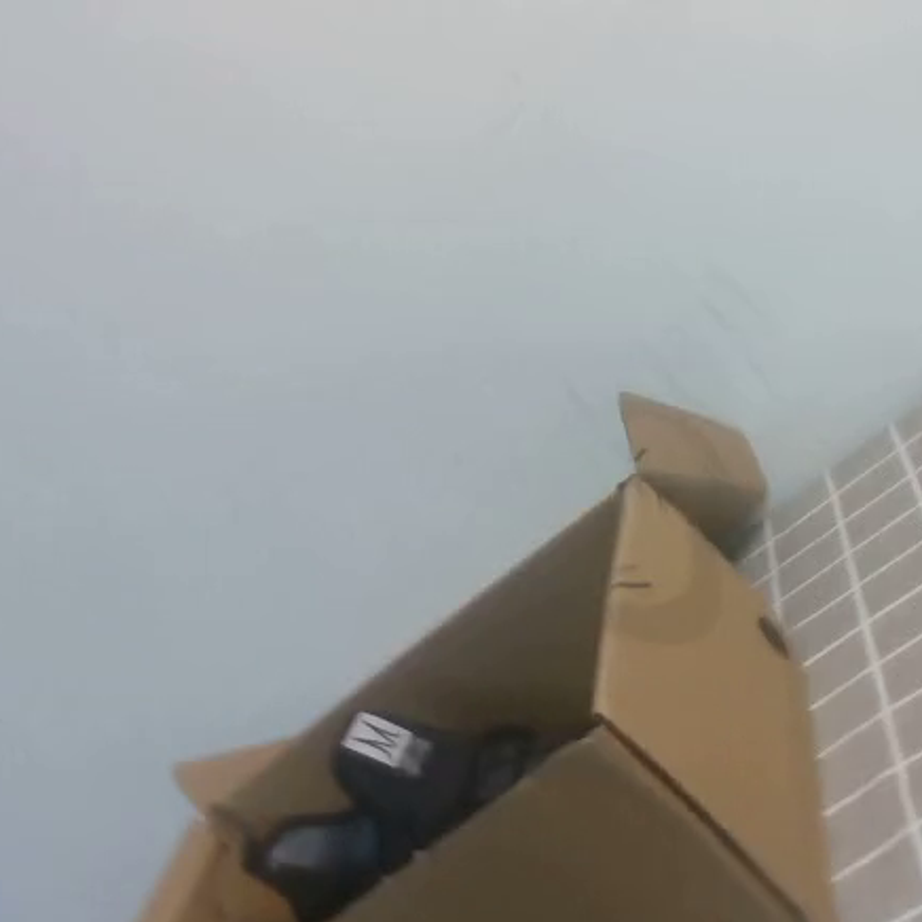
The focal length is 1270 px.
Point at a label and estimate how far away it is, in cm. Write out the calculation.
Pixel: (377, 739)
Opposite edges: (350, 727), (424, 759)
Apparent span = sqrt((424 - 350)^2 + (759 - 727)^2) = 81 px
Physical span ≈ 3.9 cm
Depth = focal length * physical span / apparent span = 1270 * 3.9 / 81 = 61.1 cm
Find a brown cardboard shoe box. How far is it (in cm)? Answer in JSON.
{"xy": [650, 876], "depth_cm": 43.2}
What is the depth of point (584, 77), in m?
0.69
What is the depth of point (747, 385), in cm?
76.5
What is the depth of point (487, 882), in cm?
43.4
